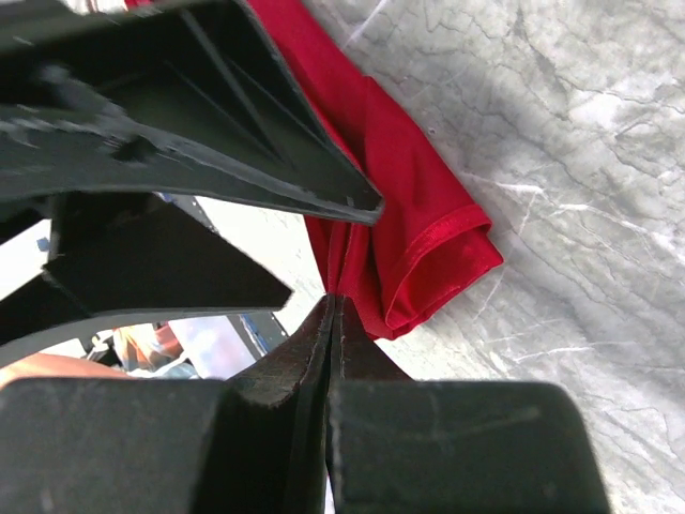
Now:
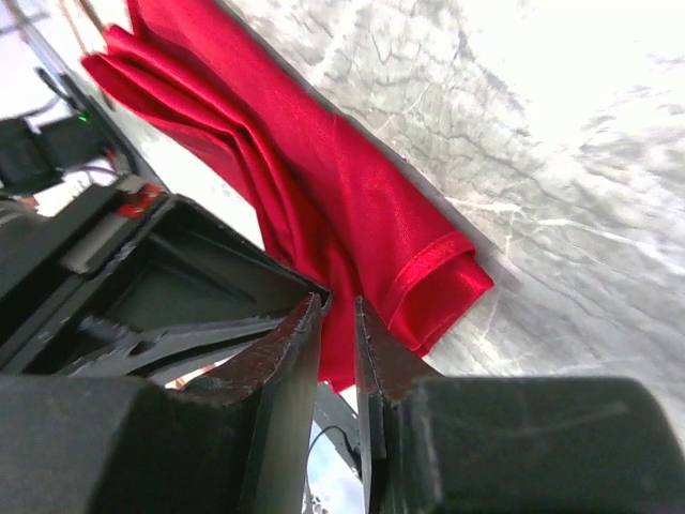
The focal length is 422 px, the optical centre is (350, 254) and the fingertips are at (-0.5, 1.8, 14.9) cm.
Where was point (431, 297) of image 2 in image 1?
[437, 268]
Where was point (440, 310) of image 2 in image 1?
[443, 282]
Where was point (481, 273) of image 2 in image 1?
[491, 250]
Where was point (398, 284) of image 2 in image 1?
[408, 253]
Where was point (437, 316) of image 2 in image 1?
[438, 288]
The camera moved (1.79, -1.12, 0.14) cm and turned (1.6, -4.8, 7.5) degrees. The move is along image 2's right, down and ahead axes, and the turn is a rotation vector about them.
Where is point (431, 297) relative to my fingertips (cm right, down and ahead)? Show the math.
In image 1: (437, 268)
Lens distortion: small
Corrected for the turn = (437, 268) rotated by (-1.6, 4.8, -7.5) degrees = (476, 266)
Disparity in x = 476 − 431 = 45 px
Pixels from centre = 476 − 350 = 126 px
Depth = (focal length × move right − pixels from centre × move ahead) ÷ disparity = (422 × 1.79 − 126 × 0.14) ÷ 45 = (755.38 − 17.64) ÷ 45 = 737.74 ÷ 45 = 16.4 cm
Right of the camera = (x − centre x) × depth ÷ focal length = (431 − 350) × 16.4 ÷ 422 = 3.1 cm
Down from the camera = (y − centre y) × depth ÷ focal length = (297 − 254) × 16.4 ÷ 422 = 1.7 cm
Offset = (right, down, depth) − fingertips = (3.1, 1.7, 16.4) − (-0.5, 1.8, 14.9) = (3.6, -0.1, 1.5) cm
Would the fingertips close on that exact spot? maybe
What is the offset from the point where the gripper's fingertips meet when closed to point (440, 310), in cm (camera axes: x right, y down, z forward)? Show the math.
In image 1: (443, 282)
Lens distortion: small
Corrected for the turn = (443, 282) rotated by (-1.6, 4.8, -7.5) degrees = (485, 280)
Disparity in x = 485 − 440 = 45 px
Pixels from centre = 485 − 350 = 135 px
Depth = (focal length × move right − pixels from centre × move ahead) ÷ disparity = (422 × 1.79 − 135 × 0.14) ÷ 45 = (755.38 − 18.9) ÷ 45 = 736.48 ÷ 45 = 16.4 cm
Right of the camera = (x − centre x) × depth ÷ focal length = (440 − 350) × 16.4 ÷ 422 = 3.5 cm
Down from the camera = (y − centre y) × depth ÷ focal length = (310 − 254) × 16.4 ÷ 422 = 2.2 cm
Offset = (right, down, depth) − fingertips = (3.5, 2.2, 16.4) − (-0.5, 1.8, 14.9) = (4.0, 0.4, 1.5) cm
Would the fingertips close on that exact spot? maybe
